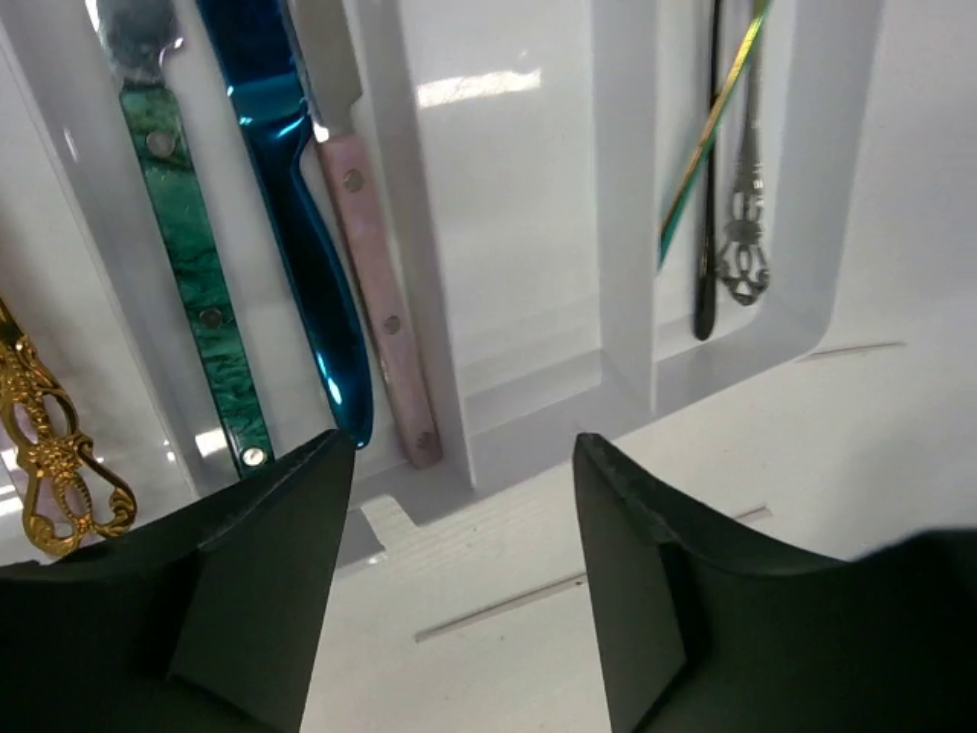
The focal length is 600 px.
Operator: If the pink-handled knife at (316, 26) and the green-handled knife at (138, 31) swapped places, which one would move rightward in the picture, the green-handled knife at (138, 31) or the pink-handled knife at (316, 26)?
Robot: the green-handled knife
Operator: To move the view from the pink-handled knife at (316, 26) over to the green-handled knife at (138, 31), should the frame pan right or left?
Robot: left
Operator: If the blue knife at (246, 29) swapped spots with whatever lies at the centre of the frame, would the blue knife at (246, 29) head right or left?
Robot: right
